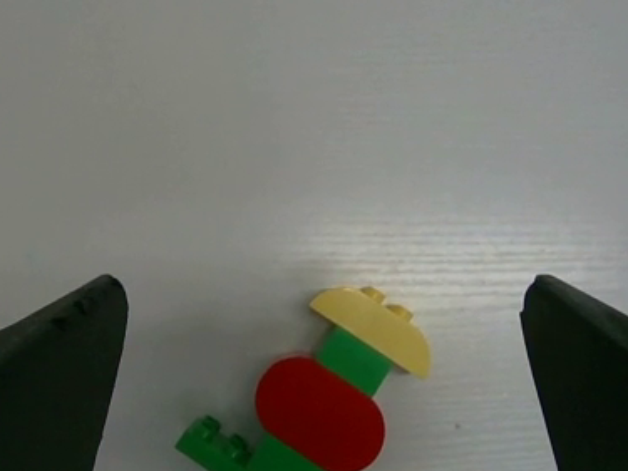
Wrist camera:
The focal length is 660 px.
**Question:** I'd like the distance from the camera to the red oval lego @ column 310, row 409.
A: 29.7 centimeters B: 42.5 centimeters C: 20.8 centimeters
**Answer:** A

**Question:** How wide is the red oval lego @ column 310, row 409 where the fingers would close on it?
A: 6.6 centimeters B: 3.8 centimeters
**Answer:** B

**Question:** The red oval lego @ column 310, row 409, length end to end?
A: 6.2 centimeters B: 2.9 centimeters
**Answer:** A

